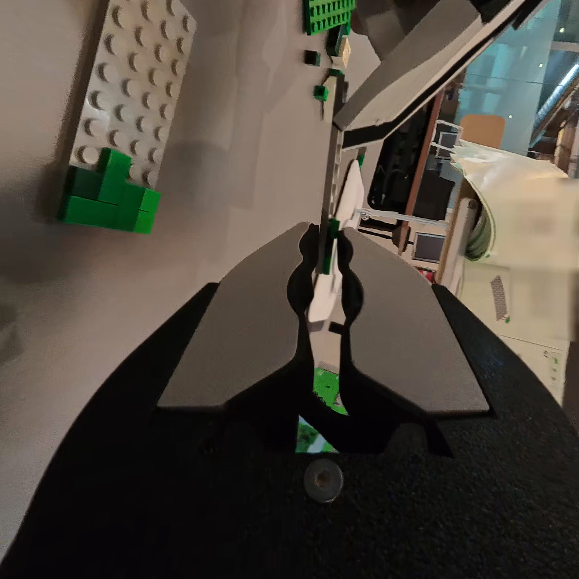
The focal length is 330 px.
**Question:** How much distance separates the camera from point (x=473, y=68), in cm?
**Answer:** Point (x=473, y=68) sits about 388.8 centimetres away.

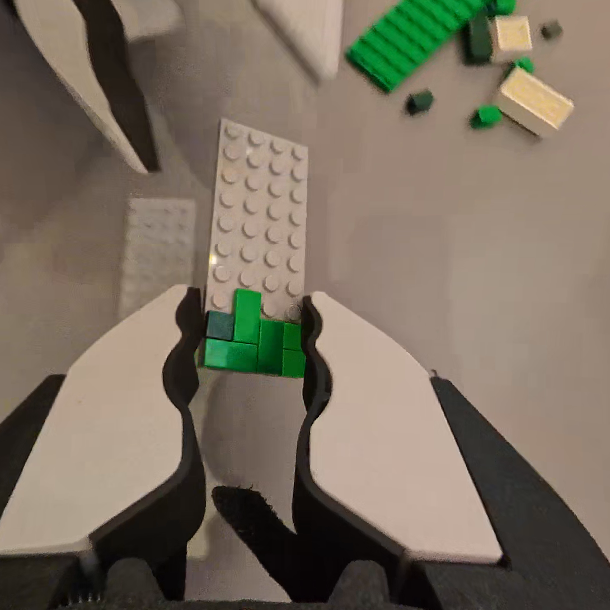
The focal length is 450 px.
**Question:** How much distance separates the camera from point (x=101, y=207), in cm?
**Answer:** Point (x=101, y=207) sits about 21.1 centimetres away.

